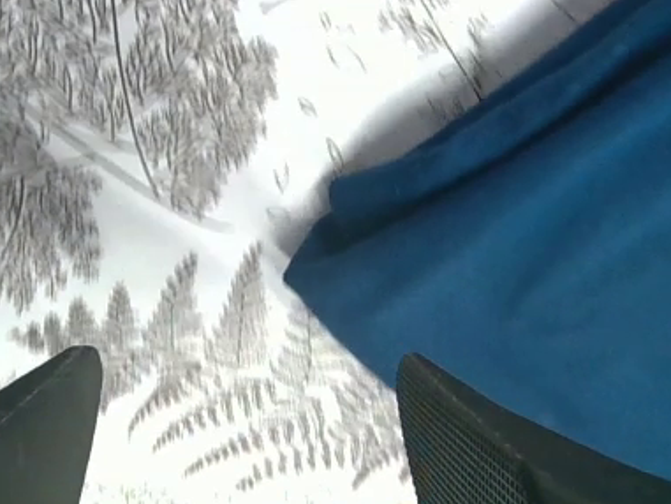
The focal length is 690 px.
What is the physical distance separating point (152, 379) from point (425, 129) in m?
0.104

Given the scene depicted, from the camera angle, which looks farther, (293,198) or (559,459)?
(293,198)

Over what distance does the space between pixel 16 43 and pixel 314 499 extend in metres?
0.189

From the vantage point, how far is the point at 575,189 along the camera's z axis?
0.581ft

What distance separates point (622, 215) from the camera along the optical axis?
0.185 meters

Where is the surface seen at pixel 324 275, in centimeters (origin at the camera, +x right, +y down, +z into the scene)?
(-0.3, 0.6, 18.3)

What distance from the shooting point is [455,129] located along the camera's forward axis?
178 millimetres

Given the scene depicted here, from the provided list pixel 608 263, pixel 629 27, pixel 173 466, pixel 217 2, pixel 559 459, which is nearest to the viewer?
pixel 559 459

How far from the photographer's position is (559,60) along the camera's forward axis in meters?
0.176

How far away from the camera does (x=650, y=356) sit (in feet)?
0.754

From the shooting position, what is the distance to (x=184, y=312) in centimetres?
18.9

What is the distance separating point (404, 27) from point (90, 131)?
7.5 cm

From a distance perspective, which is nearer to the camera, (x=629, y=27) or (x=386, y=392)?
(x=629, y=27)

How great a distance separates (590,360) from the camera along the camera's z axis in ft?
0.735

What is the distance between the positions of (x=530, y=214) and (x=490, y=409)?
78 millimetres

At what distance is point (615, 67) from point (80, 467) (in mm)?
149

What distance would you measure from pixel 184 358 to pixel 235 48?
0.091 meters

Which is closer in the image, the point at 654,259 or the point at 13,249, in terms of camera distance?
the point at 13,249

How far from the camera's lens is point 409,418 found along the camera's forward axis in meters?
0.136

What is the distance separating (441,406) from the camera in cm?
11.5

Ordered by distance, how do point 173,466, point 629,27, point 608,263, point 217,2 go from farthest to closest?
1. point 173,466
2. point 608,263
3. point 629,27
4. point 217,2

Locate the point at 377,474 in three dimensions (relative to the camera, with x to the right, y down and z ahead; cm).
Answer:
(1.5, 8.3, 25.7)

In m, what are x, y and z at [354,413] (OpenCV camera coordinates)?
(0.006, 0.055, 0.234)
